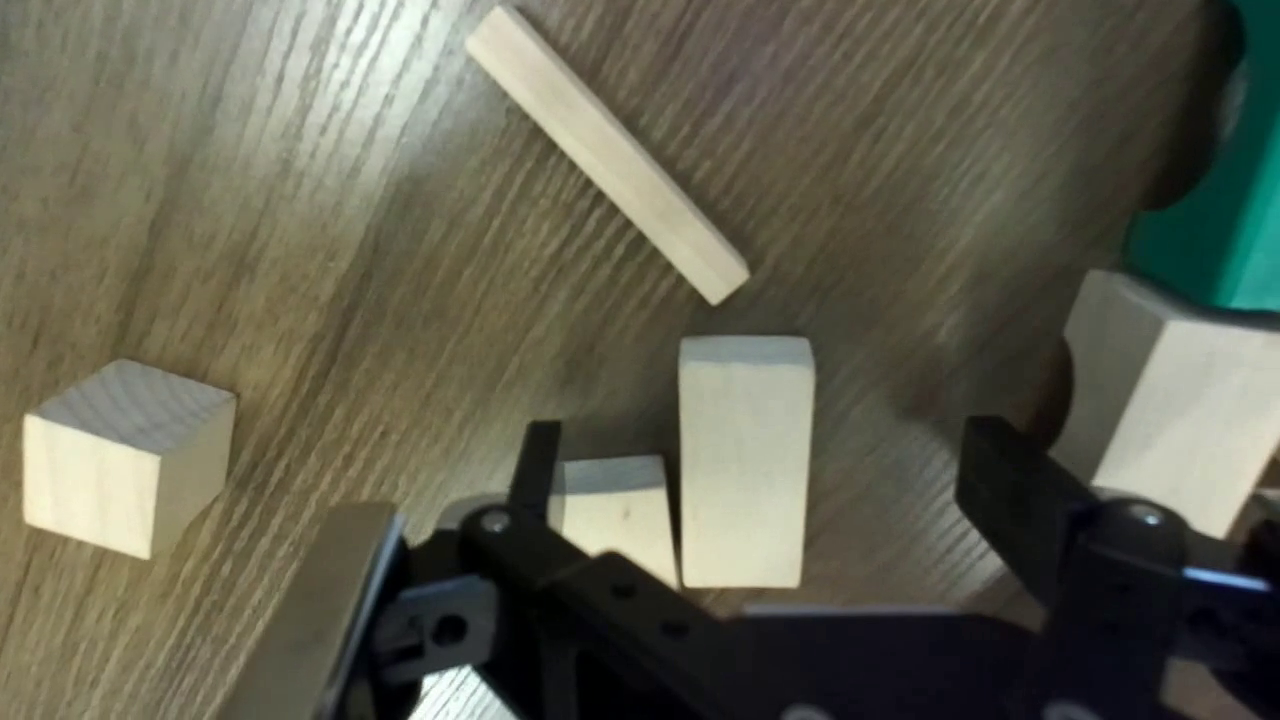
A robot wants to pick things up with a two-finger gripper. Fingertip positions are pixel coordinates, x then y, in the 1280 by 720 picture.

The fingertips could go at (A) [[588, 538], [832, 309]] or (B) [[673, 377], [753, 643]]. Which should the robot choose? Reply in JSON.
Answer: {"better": "A", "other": "finger_hits_object"}

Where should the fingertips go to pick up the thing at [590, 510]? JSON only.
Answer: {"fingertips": [[539, 447], [847, 455]]}

